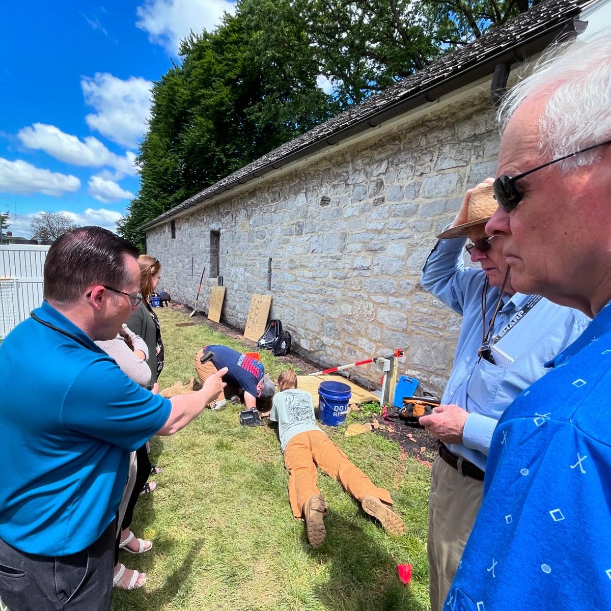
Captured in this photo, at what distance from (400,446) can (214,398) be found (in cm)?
260

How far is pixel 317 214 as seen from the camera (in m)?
6.16

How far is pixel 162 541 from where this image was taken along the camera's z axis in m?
2.46

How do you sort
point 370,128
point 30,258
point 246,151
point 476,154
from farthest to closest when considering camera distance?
point 246,151, point 30,258, point 370,128, point 476,154

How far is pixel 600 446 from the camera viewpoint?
0.38 m

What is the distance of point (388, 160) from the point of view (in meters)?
4.75

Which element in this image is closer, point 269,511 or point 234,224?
point 269,511

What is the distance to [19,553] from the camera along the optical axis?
121cm

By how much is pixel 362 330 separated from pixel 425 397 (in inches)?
56.1

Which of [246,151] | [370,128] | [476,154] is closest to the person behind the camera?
[476,154]

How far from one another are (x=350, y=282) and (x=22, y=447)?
466 cm

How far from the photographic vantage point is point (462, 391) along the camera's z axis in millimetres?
1437

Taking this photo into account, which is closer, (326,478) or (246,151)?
(326,478)

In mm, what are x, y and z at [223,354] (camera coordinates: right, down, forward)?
(-1143, 687, 4672)

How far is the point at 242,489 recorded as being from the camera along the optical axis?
9.80 ft

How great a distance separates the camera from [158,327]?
340 cm

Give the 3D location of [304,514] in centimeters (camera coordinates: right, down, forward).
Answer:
(-1, 160, 257)

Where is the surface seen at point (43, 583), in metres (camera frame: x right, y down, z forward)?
(-0.95, 1.00, 1.21)

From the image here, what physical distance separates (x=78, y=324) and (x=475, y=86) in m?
4.06

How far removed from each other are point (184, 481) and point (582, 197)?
11.5 feet

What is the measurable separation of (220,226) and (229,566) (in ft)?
30.0

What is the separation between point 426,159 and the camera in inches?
167

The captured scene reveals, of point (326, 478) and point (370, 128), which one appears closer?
point (326, 478)
